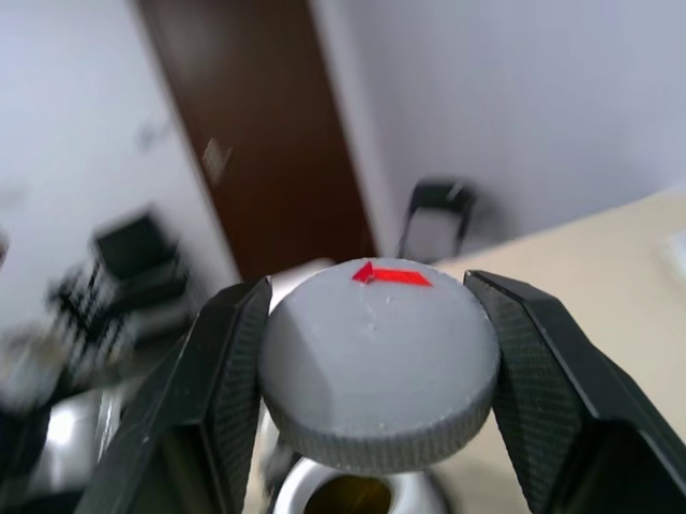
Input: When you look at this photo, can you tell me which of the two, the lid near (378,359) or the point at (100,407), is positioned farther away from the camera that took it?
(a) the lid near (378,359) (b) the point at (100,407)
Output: b
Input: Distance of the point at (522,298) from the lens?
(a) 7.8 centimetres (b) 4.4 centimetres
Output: a
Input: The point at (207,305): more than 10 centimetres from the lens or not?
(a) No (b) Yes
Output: a
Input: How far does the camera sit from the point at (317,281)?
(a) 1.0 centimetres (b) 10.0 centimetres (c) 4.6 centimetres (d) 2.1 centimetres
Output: b
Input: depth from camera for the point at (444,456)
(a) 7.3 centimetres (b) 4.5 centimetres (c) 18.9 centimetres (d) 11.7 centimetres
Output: a
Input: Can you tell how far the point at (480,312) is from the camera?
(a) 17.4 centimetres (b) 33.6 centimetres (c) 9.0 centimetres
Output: c
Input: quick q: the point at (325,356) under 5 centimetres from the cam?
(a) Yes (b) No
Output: b
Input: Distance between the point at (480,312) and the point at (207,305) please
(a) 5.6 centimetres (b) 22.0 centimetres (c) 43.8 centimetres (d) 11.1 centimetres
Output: a
